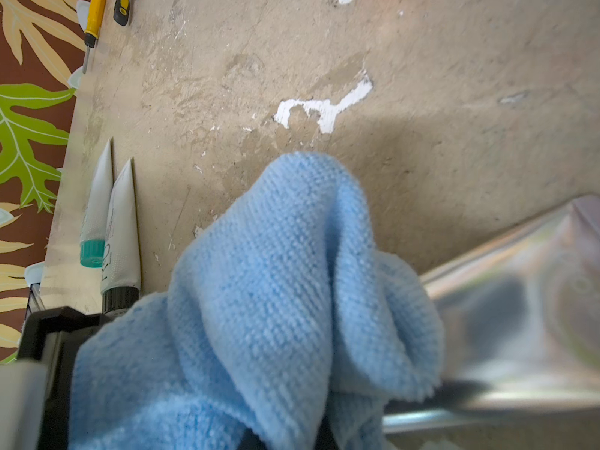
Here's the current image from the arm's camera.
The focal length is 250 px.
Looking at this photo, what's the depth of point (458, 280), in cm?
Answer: 10 cm
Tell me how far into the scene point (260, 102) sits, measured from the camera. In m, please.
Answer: 0.17 m
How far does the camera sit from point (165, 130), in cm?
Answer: 24 cm
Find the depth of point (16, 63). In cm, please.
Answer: 42 cm
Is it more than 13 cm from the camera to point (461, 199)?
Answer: no
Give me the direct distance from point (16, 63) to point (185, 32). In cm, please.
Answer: 45 cm
